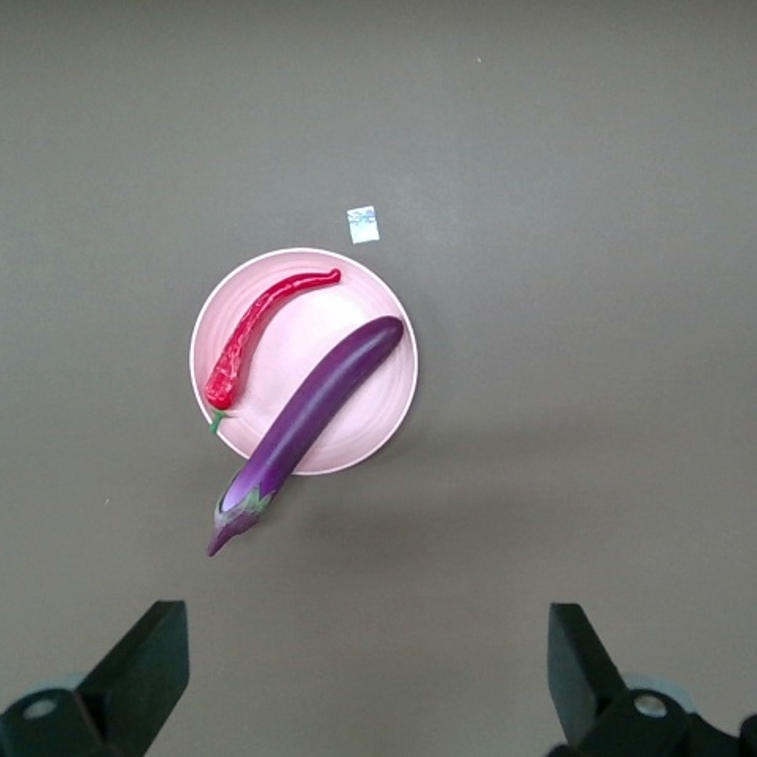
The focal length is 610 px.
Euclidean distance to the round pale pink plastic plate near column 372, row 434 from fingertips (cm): 37.9
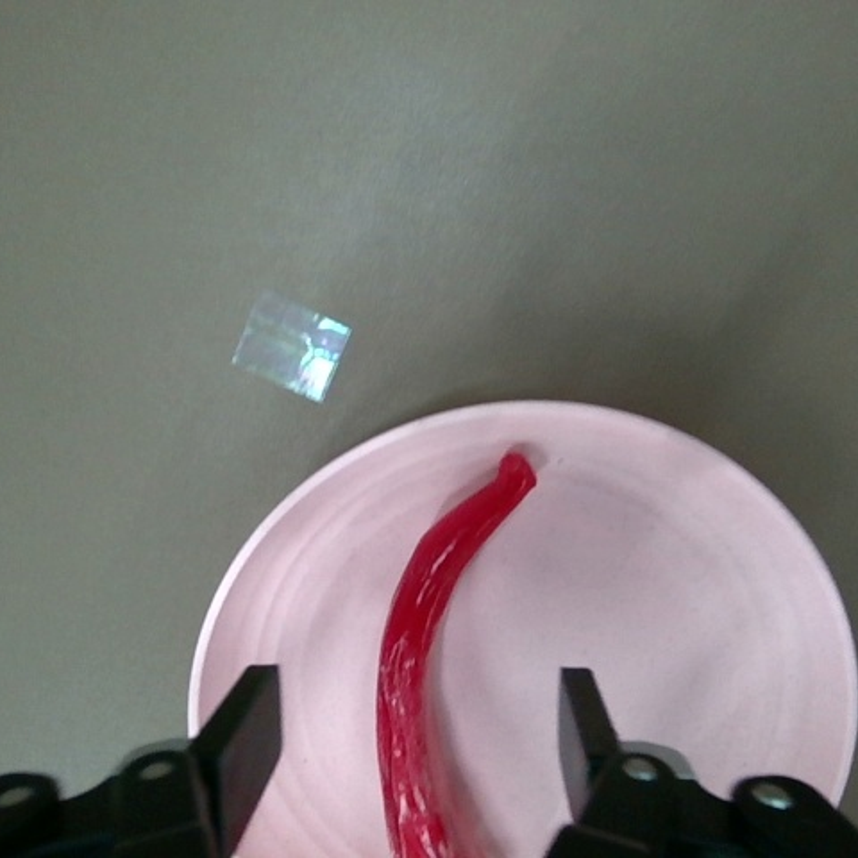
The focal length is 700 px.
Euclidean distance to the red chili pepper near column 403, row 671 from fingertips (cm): 4.2
